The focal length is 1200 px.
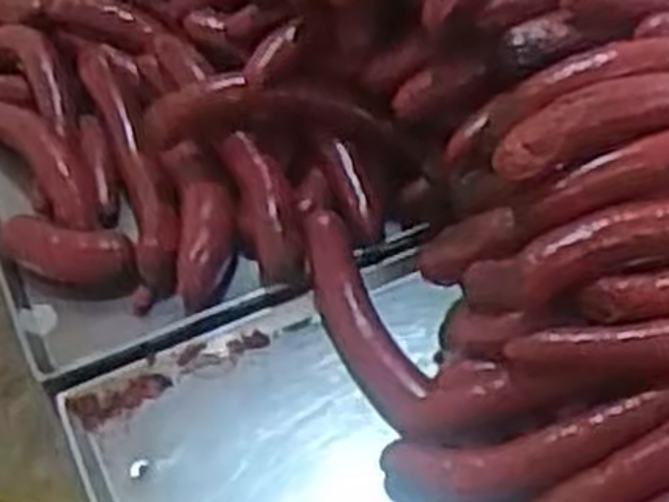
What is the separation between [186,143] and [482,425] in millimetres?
383

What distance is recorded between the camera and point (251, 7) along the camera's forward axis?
105.3cm

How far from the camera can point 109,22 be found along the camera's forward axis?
3.825 ft

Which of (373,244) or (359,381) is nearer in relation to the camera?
(359,381)

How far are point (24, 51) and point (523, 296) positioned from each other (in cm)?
61.0

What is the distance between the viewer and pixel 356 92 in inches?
40.10

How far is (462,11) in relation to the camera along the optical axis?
0.90 metres

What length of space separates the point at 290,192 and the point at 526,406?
299 millimetres

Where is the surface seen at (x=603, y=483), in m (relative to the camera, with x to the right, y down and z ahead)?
(0.179, 0.155, 0.780)

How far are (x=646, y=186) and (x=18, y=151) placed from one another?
588 millimetres

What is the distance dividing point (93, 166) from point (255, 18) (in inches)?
7.79

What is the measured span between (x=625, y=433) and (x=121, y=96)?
0.58 metres

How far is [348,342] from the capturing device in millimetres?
932

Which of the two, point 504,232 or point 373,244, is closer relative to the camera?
point 504,232

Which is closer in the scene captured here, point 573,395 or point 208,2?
point 573,395

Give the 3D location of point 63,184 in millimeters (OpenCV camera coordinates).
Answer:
(-233, -56, 1085)

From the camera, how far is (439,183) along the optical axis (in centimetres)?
100.1

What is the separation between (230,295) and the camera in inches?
40.04

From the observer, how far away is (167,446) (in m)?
0.95

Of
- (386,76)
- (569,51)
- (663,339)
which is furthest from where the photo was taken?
(386,76)

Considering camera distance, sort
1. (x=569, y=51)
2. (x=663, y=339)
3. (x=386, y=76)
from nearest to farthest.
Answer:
(x=663, y=339), (x=569, y=51), (x=386, y=76)

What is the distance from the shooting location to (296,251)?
0.99 metres

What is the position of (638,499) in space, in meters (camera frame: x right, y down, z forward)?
(0.201, 0.165, 0.774)
